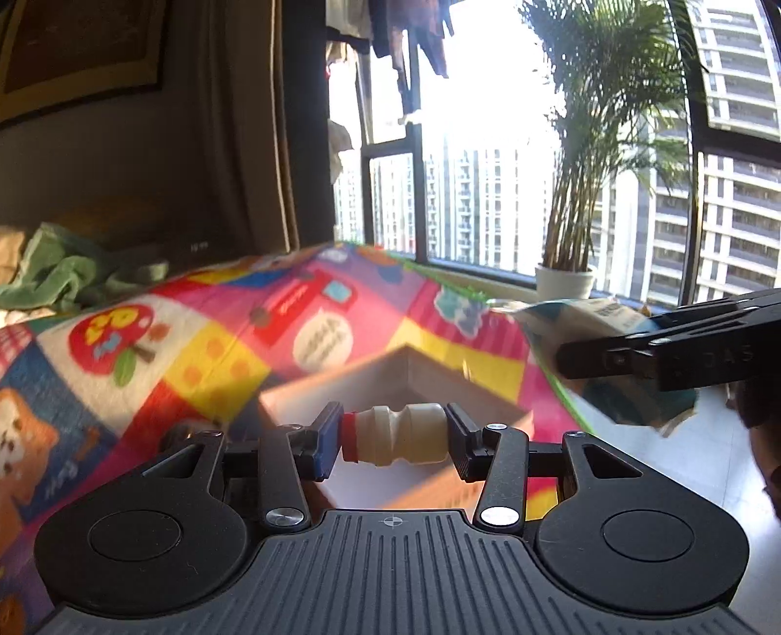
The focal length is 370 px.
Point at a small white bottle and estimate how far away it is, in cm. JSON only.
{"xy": [378, 435], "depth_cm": 11.7}
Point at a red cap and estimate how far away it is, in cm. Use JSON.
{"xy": [348, 439], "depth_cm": 11.8}
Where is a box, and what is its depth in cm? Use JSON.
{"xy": [397, 378], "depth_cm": 44.8}
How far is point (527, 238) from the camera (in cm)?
223.0
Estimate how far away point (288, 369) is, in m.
0.425
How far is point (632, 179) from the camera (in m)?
1.442
